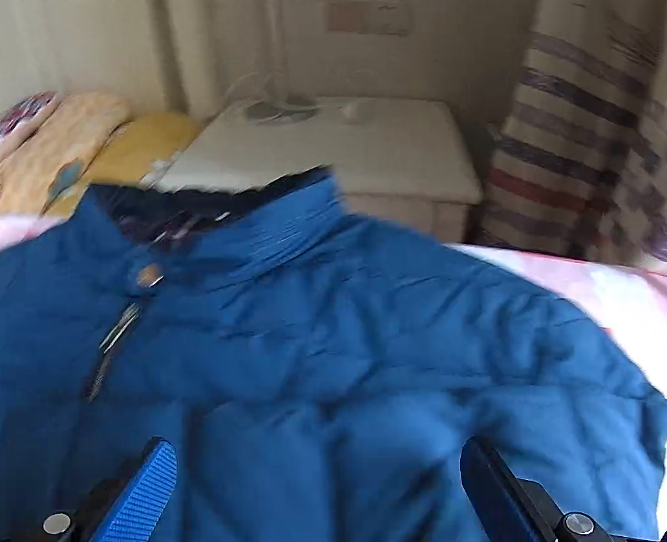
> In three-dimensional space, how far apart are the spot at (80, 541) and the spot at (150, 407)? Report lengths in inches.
3.3
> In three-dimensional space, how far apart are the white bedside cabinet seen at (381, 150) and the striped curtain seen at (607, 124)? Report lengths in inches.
15.3
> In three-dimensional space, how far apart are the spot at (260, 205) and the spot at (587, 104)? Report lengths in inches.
21.7
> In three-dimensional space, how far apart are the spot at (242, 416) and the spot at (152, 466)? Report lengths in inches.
1.9
